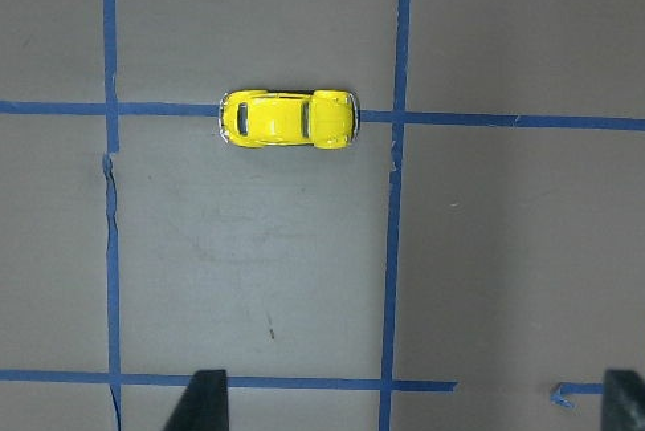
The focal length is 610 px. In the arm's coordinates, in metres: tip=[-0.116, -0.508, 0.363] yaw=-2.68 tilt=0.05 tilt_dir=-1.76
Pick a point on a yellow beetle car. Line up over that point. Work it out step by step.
Yellow beetle car: pixel (257, 118)
Spot straight below the gripper: (368, 198)
Offset right in the image ~ -0.086 m
Offset up in the image ~ 0.071 m
Image right, in the arm's axes = (cos(yaw), sin(yaw)) = (cos(-2.68), sin(-2.68)) = (-0.895, -0.445)
Image up, in the arm's axes = (-sin(yaw), cos(yaw)) = (0.445, -0.895)
Move = offset right * image right + offset up * image up = -0.086 * (-0.895, -0.445) + 0.071 * (0.445, -0.895) = (0.109, -0.025) m
Target = tip + move = (-0.116, -0.508) + (0.109, -0.025) = (-0.007, -0.533) m
Distance to move = sqrt(0.109**2 + (-0.025)**2) = 0.112 m
Lined up before the move (within 0.02 m)? 0.112 >= 0.02, so no
